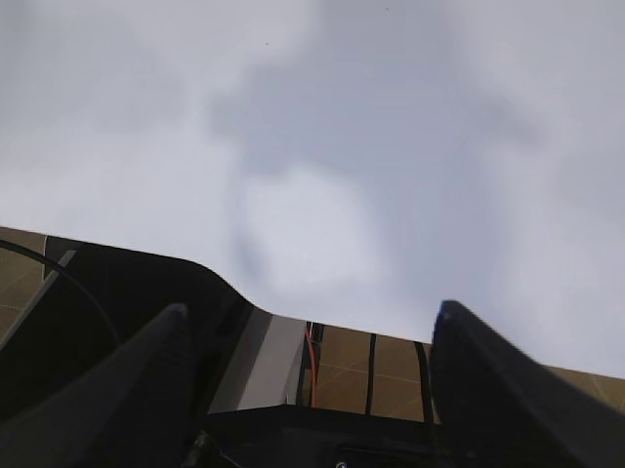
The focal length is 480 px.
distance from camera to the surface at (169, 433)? It's roughly 102 millimetres from the lens.
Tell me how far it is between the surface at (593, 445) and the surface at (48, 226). Straight line: 303 millimetres.
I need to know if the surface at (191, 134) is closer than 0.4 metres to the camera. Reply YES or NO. YES
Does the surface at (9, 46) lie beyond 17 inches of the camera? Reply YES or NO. NO
